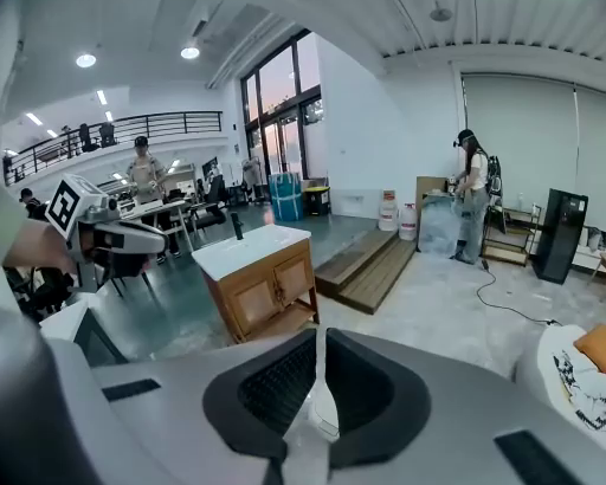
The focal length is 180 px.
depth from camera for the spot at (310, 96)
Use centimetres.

~328.7 centimetres

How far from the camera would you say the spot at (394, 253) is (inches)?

~78.9 inches

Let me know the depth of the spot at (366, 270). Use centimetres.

~177.7 centimetres

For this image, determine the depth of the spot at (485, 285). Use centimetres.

~125.0 centimetres

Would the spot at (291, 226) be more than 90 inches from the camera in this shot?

yes

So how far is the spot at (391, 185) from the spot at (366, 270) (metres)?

~1.632 metres

